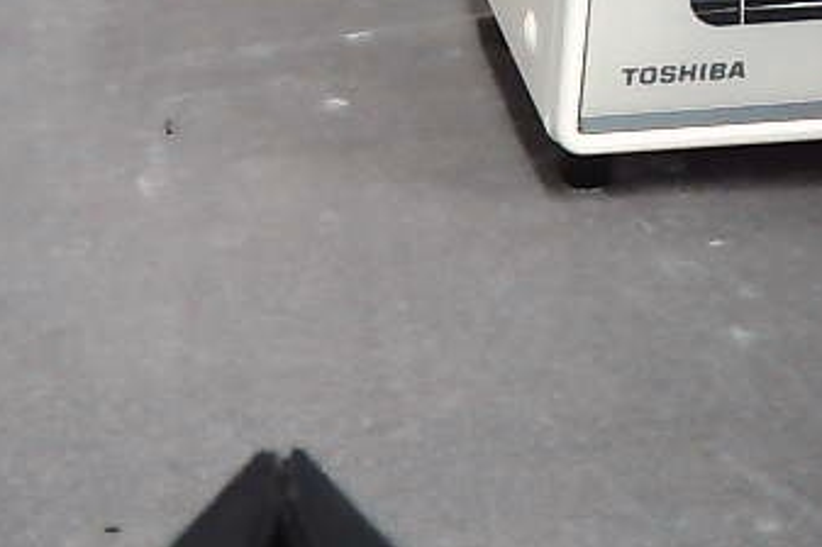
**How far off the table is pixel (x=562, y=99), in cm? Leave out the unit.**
4.5

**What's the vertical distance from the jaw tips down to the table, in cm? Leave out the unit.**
11.5

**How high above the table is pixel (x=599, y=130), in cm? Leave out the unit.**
3.2

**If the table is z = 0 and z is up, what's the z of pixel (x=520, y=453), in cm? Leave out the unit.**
0.0

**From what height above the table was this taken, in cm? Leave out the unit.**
20.9

